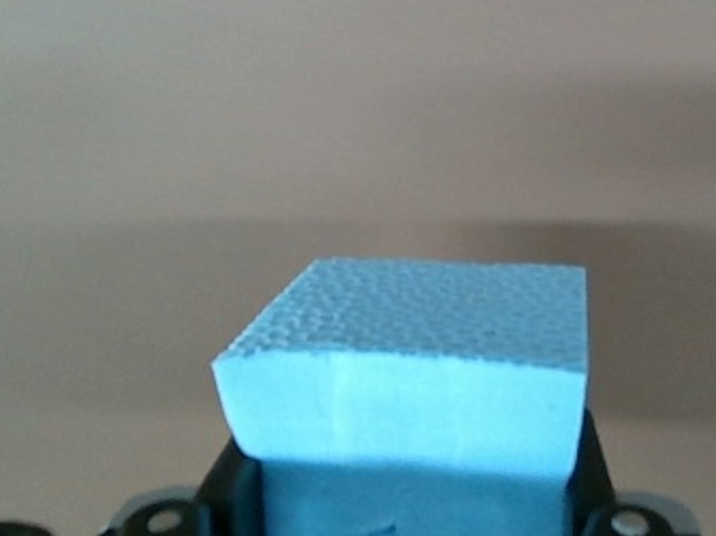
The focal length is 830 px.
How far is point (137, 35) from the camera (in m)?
0.27
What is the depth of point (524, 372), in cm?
12.6
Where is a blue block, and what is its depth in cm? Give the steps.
Position in the image: (405, 396)
Endpoints: (259, 458), (573, 458)
Apparent size = 573 - 259 = 314 px
True size ≈ 5.2 cm
Depth = focal length * true size / apparent size = 830 * 5.2 / 314 = 13.7 cm
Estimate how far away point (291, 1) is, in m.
0.26
